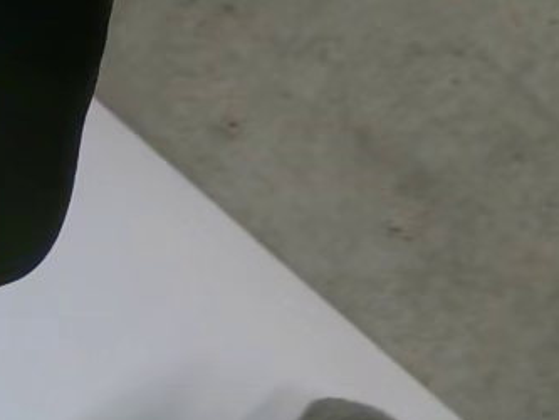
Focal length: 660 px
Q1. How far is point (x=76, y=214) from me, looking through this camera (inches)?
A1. approximately 20.2 in

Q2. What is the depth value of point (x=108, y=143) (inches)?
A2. approximately 26.1 in

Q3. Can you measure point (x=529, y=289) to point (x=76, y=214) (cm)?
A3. approximately 43.8 cm

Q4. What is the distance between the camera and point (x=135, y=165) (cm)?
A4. approximately 66.6 cm

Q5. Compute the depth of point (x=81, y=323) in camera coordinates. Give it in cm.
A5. approximately 41.5 cm

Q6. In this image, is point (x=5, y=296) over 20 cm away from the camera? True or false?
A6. true

